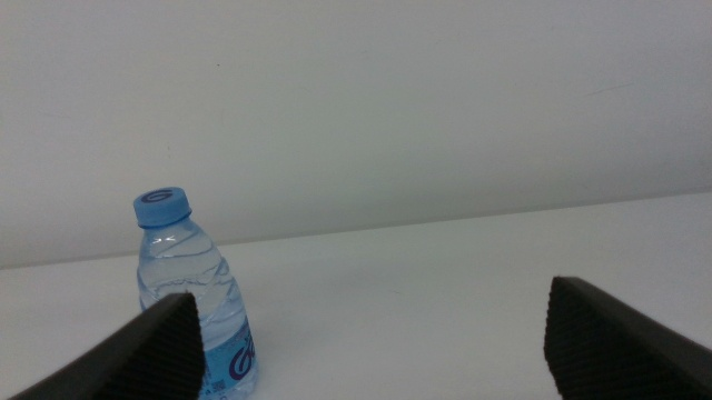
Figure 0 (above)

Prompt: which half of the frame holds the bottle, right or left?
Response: left

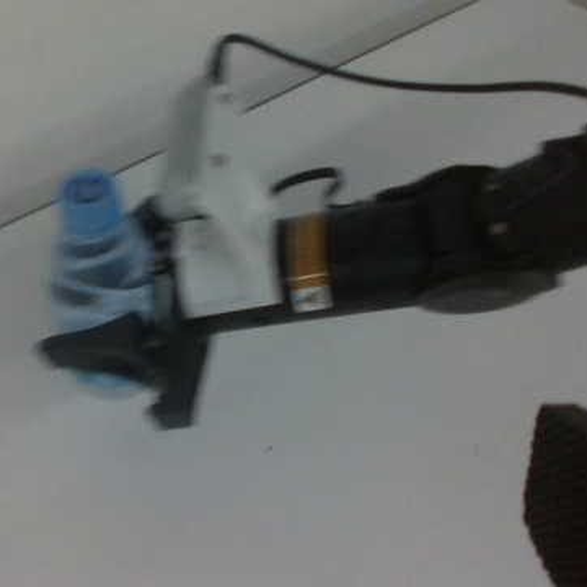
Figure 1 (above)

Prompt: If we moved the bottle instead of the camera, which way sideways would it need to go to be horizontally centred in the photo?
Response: right

